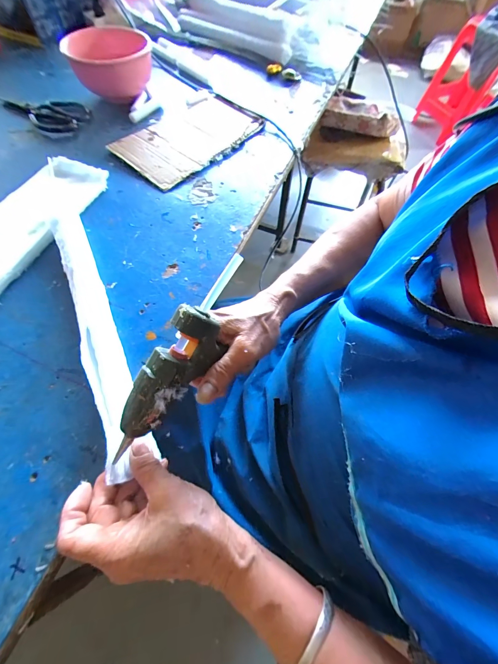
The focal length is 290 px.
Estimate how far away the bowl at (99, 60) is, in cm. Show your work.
Edge pixels: (60, 51), (151, 51)
Real size ≈ 16.9 cm
Size in the image = 151 - 60 = 91 px
Distance from the camera = focal length · real size / size in the image = 290 · 16.9 / 91 = 53.9 cm
